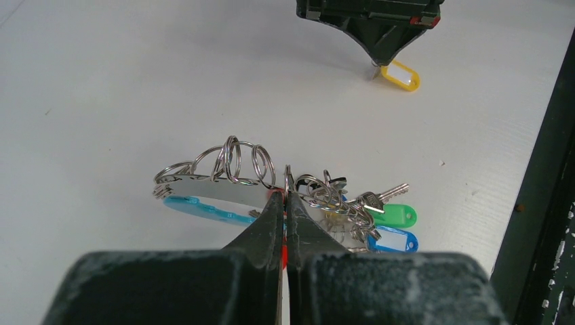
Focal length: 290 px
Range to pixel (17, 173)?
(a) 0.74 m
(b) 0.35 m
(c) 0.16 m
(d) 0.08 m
b
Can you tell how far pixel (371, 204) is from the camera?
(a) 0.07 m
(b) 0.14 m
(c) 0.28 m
c
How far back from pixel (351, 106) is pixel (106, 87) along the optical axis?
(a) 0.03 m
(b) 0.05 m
b
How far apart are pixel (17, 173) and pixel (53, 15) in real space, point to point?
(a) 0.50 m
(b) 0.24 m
b
